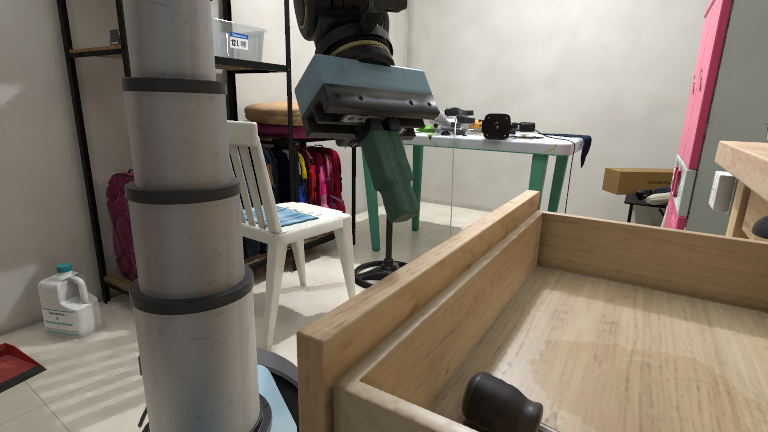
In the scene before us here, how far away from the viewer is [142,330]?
559 millimetres

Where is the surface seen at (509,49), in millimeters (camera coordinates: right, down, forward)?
(1007, -1336, 3381)

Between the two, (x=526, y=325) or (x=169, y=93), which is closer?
(x=526, y=325)

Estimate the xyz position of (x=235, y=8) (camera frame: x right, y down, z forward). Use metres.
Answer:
(-0.795, -1.111, 2.256)

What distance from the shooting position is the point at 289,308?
187.3cm

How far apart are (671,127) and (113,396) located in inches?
136.52

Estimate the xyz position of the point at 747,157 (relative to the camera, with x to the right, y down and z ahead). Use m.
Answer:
(0.574, -0.092, 0.665)

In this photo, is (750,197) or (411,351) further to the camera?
(750,197)

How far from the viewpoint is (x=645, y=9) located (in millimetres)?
2873

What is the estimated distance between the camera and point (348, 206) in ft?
11.225

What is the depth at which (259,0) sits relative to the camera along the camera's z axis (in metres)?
2.380

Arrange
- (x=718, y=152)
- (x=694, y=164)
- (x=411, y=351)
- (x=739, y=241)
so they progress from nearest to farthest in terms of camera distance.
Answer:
(x=411, y=351), (x=739, y=241), (x=718, y=152), (x=694, y=164)

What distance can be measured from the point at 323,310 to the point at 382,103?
162.7cm

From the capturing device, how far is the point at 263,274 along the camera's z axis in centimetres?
224.1

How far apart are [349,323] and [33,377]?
1670 millimetres

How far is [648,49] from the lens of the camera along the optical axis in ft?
9.541

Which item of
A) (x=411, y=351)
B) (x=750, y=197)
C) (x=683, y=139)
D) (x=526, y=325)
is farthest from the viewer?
(x=683, y=139)

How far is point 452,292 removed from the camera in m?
0.320

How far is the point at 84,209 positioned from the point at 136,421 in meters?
1.021

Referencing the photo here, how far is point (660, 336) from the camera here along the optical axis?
1.373 ft

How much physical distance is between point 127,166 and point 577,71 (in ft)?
9.913

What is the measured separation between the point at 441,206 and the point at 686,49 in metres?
2.105

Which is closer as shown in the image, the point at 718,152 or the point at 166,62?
the point at 166,62
